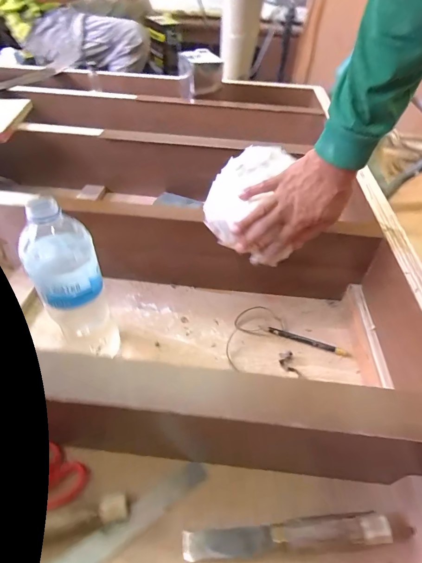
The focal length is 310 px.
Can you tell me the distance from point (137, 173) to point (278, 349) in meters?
0.54

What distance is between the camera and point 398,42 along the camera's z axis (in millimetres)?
303

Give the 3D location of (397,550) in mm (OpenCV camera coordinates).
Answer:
(194, 280, 326)

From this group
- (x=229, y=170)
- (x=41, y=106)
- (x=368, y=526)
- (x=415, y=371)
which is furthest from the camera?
(x=41, y=106)

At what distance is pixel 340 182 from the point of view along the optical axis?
1.358 feet

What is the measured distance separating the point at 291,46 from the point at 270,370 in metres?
1.56

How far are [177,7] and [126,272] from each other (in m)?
2.01

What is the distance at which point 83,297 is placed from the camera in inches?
14.61

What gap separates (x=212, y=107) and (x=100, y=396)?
89.6cm

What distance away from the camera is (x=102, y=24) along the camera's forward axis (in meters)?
1.15

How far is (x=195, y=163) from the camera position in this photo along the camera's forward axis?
74.4 centimetres

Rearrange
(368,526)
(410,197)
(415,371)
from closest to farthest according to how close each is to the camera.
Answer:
(368,526)
(415,371)
(410,197)

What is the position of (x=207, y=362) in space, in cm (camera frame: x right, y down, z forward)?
(-0.6, 12.7, 49.0)

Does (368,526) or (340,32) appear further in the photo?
(340,32)

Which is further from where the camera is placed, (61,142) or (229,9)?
(229,9)

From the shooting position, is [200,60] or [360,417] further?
[200,60]

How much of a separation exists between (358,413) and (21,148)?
791mm

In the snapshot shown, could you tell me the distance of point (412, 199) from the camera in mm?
1253

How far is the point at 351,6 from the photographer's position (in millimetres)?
1782

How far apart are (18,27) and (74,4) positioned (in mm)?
227

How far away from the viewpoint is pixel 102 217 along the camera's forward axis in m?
0.50

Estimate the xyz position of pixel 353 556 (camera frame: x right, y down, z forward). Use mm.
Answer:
(149, 289, 328)

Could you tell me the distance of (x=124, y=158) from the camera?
73.7 cm
